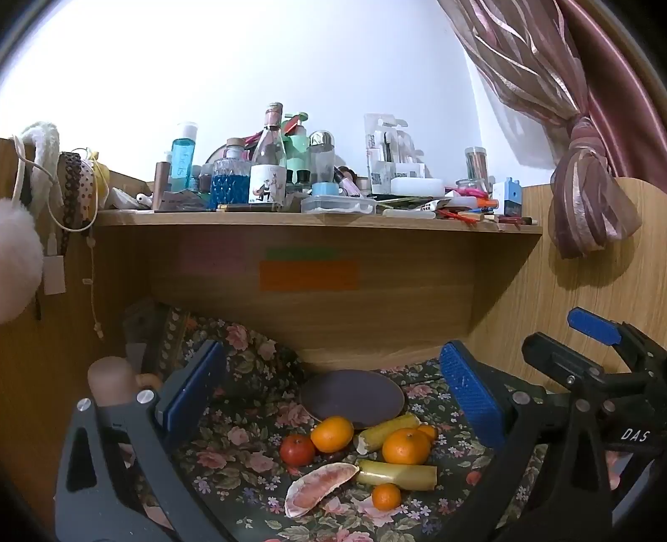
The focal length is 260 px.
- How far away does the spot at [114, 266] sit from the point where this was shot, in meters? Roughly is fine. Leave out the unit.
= 0.32
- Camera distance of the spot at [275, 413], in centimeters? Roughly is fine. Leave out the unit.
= 39
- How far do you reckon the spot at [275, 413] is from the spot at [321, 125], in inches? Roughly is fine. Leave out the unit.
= 23
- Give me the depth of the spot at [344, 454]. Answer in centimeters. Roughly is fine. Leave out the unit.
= 31
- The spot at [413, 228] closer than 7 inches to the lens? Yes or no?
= no
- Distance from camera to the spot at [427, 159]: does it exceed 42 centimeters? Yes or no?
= yes
